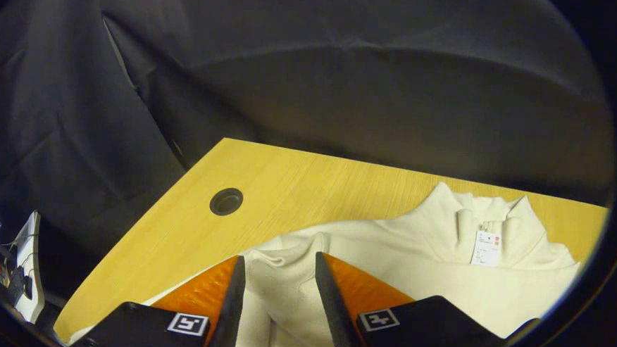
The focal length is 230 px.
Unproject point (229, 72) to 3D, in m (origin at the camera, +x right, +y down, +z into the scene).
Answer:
(-0.124, -0.188, 0.319)

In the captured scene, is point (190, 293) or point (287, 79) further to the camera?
point (287, 79)

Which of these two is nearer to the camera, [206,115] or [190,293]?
[190,293]

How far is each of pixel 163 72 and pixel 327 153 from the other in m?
0.426

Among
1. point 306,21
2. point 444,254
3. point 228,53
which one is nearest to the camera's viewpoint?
point 444,254

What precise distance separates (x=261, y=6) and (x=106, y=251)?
1057 mm

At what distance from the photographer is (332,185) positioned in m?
0.313

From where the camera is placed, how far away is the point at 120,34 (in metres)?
0.310

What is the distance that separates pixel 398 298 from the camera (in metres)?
0.085

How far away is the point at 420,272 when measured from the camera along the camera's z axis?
180 mm

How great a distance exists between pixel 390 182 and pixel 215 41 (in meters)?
0.357

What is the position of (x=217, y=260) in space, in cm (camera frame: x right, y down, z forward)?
(-11.0, 12.5, 24.8)

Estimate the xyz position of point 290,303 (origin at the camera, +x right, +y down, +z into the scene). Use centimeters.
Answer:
(-1.2, 13.6, 17.6)

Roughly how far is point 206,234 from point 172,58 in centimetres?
39.4

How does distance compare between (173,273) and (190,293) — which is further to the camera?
(173,273)

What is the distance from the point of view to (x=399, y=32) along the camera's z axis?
179 mm

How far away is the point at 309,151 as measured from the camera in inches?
15.16

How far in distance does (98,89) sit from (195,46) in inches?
14.03

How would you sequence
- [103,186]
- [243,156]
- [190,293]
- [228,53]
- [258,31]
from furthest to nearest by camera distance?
1. [103,186]
2. [243,156]
3. [228,53]
4. [258,31]
5. [190,293]

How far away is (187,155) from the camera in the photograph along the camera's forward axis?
630 millimetres

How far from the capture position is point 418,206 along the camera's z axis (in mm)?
244

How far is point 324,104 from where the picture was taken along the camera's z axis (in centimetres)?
29.9

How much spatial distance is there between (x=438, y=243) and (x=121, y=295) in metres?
0.428
